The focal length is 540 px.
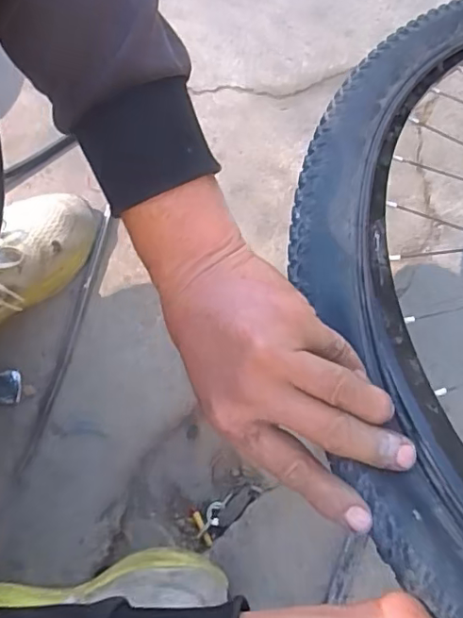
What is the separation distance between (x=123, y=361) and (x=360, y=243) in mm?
333

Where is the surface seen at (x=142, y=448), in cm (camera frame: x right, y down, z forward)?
(-8.4, 13.0, 58.9)

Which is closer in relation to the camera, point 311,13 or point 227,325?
point 227,325

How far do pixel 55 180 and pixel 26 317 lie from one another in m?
0.16

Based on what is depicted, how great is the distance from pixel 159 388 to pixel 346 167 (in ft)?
1.05

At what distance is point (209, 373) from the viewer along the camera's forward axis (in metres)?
0.29

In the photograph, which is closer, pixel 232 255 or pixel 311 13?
pixel 232 255

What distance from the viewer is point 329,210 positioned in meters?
0.35

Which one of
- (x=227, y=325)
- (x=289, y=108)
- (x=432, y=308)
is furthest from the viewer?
(x=289, y=108)

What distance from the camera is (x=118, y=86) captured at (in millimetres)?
273

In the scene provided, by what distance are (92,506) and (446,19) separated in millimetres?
568

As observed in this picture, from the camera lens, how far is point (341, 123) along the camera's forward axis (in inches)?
14.79

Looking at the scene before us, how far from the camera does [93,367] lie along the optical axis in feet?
1.98

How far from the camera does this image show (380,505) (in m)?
0.29

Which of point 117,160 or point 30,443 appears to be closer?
point 117,160

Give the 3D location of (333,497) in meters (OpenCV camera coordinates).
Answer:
(0.053, 0.091, 0.291)

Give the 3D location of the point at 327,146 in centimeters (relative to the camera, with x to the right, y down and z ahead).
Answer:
(6.9, -11.7, 36.9)

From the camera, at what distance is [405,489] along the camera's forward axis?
0.30 m

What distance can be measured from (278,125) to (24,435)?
1.398 ft

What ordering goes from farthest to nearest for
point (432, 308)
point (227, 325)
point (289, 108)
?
point (289, 108) → point (432, 308) → point (227, 325)

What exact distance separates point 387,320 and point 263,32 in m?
0.48

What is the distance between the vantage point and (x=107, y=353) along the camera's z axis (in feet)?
1.98

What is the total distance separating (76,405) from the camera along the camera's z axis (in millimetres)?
599
